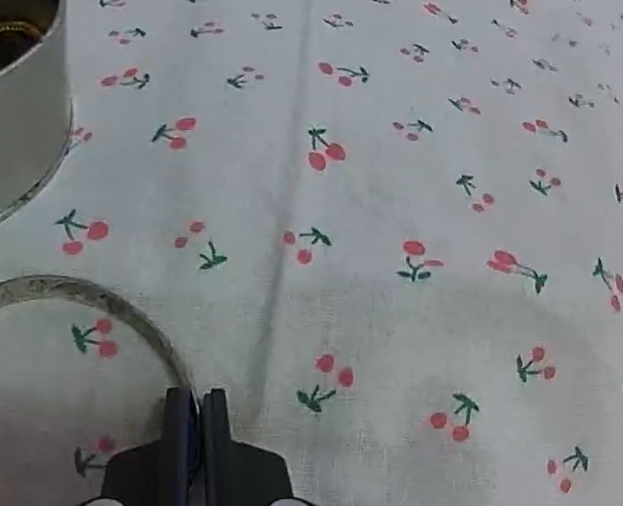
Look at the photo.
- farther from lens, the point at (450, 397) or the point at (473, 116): the point at (473, 116)
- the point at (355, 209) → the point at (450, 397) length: 2 in
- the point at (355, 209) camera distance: 6 in
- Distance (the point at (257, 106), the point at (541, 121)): 4 in
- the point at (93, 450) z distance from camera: 4 in
